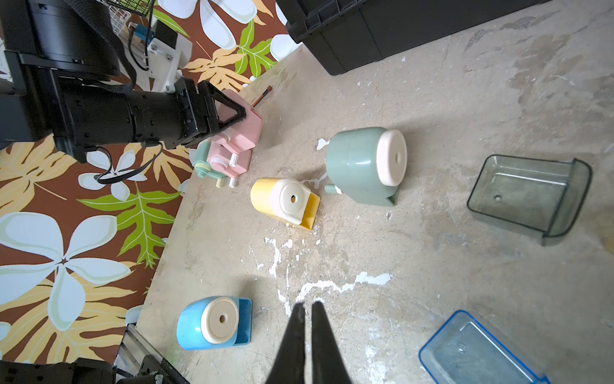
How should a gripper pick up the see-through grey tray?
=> Grip it gently by a side wall or rim and keep it level as it lifts.
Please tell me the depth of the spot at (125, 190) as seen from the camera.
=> 64.3cm.
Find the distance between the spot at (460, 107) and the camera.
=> 23.9cm.
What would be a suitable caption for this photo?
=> Pastel objects and clear trays scattered across a worn grey surface, seen from a robot's camera.
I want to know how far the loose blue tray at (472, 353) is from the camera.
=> 16.5cm.
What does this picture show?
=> A robot workspace with a mottled grey surface holds several colourful rounded objects, see-through trays and a black container, beside a bold floral pattern.
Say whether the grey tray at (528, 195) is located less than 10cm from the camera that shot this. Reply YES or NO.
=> NO.
